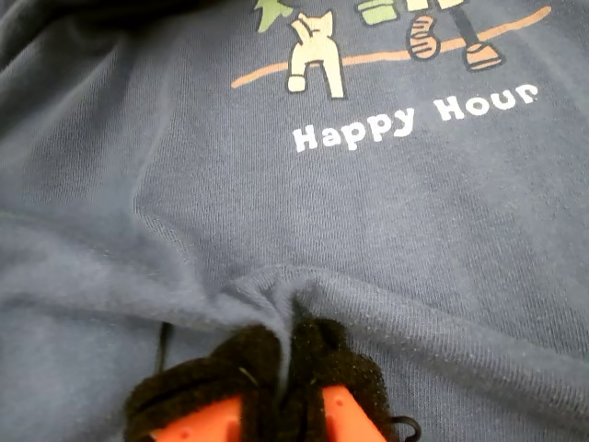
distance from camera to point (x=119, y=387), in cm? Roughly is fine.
Approximately 11 centimetres.

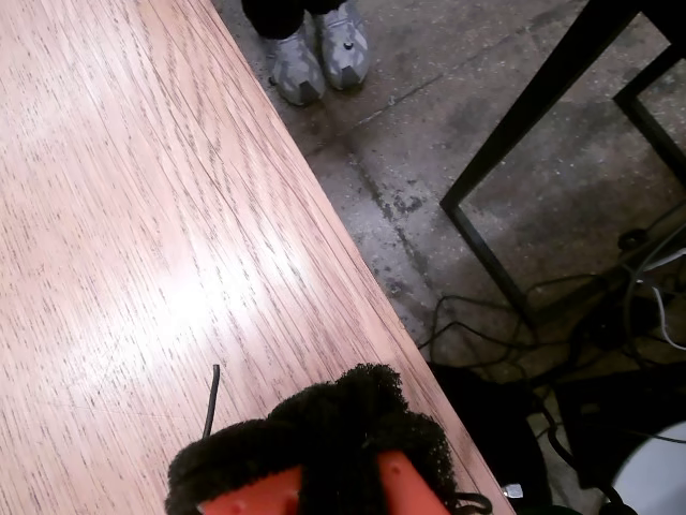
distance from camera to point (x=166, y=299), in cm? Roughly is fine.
Approximately 14 centimetres.

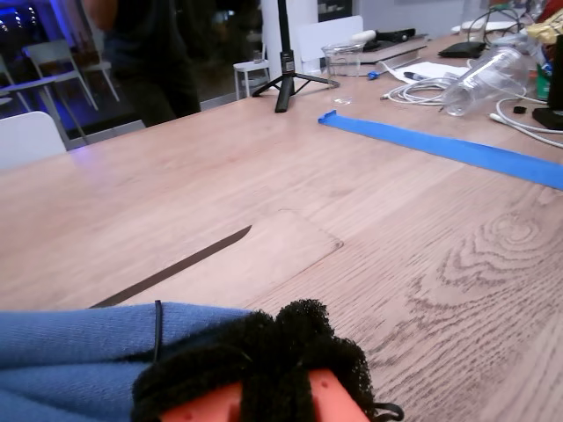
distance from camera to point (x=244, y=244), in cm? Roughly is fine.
Approximately 29 centimetres.

